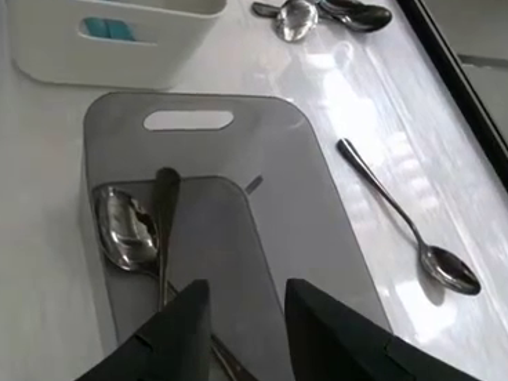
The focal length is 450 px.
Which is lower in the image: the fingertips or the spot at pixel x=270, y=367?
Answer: the spot at pixel x=270, y=367
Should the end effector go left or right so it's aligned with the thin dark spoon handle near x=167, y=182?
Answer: left
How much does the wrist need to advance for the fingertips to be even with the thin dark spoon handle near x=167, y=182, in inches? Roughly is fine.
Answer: ~8 in
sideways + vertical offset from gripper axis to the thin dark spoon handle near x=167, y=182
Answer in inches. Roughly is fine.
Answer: 2 in to the left; 1 in down
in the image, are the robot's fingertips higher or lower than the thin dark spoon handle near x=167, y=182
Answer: lower
